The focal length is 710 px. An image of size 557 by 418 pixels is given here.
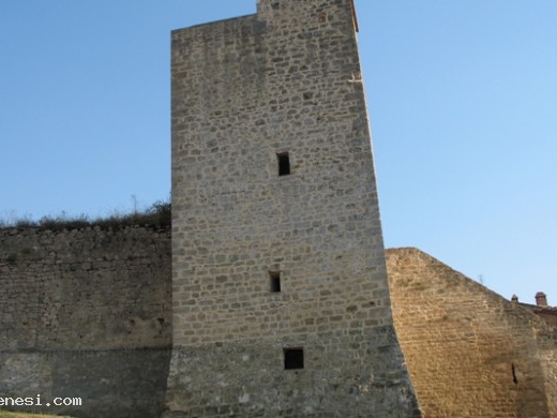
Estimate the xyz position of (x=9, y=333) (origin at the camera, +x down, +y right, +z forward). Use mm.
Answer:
(2381, -5140, 13454)

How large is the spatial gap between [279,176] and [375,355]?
3235 mm

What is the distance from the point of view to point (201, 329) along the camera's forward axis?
1098 centimetres

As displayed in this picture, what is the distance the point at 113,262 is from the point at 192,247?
123 inches

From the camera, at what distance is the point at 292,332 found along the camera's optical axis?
420 inches

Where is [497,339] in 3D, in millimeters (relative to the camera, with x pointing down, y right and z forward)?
(2389, 4020, 13167)

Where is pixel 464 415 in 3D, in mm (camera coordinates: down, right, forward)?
(3693, 3327, 12829)

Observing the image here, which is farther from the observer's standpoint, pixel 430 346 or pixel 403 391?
pixel 430 346

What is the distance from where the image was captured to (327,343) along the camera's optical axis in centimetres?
1051

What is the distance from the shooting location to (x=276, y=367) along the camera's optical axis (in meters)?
10.5

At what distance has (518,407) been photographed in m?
12.7

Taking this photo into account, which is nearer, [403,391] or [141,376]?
[403,391]

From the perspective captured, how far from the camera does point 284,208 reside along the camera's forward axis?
37.2 ft

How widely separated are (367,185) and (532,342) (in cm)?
459

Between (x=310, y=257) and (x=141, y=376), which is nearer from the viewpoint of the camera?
(x=310, y=257)

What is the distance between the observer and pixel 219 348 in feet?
35.5

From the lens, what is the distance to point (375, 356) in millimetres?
10296

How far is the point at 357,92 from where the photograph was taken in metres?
11.7

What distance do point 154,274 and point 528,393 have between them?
720 cm

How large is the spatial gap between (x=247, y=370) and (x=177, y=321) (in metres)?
1.41

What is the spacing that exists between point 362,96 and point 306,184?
5.75ft
